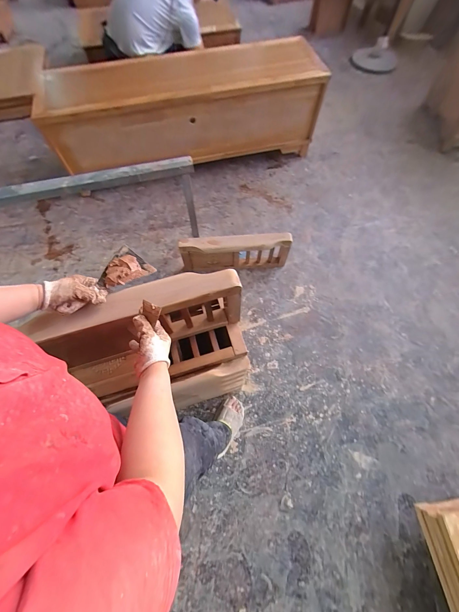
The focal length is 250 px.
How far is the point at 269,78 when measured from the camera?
1431mm

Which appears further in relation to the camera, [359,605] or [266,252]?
[266,252]

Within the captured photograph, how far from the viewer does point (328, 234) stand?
1.557m

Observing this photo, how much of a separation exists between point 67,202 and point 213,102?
108.9 cm

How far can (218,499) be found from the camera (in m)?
1.037

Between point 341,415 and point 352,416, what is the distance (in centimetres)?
4.5

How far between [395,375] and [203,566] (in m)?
1.140

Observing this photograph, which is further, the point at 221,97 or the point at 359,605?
the point at 221,97

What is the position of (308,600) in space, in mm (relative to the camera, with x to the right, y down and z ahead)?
(284, 1059, 911)

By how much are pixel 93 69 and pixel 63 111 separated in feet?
2.403

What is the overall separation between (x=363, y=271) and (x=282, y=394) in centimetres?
83.8

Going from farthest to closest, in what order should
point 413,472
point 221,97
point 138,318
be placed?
point 221,97, point 413,472, point 138,318

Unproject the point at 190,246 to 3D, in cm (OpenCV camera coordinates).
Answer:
(-18.9, -29.0, 124.5)

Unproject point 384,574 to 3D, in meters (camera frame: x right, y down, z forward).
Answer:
(0.575, 0.994, 0.938)

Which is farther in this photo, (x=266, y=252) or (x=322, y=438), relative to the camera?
(x=266, y=252)

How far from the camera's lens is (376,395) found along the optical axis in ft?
3.900

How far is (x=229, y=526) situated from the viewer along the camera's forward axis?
39.51 inches

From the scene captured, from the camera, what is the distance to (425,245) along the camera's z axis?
154.2 centimetres

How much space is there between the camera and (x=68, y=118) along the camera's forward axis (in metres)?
1.299

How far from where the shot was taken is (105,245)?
1.527 metres

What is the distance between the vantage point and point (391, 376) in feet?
4.014

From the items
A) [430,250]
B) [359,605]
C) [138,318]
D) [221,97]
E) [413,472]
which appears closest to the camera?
[138,318]

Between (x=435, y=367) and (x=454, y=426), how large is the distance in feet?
0.861
